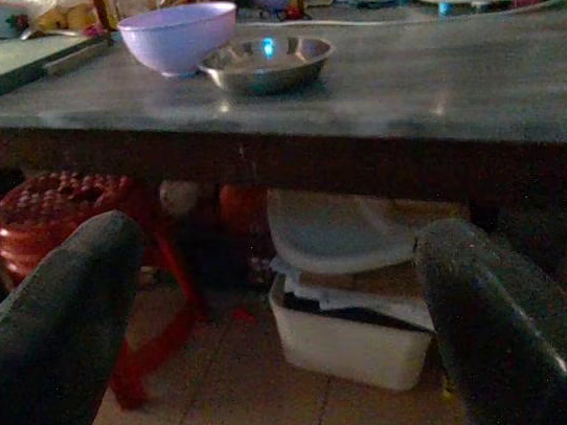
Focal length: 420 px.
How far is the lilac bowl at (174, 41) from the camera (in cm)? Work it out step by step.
Real span ~ 12.0 cm
Opposite edges: (129, 50), (235, 31)
Apparent span = sqrt((235 - 129)**2 + (50 - 31)**2) = 108 px
Distance from the camera = focal length * real span / apparent span = 420 * 12.0 / 108 = 46.7 cm
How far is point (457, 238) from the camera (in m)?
0.088
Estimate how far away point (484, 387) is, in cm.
7.5
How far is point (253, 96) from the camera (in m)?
0.403
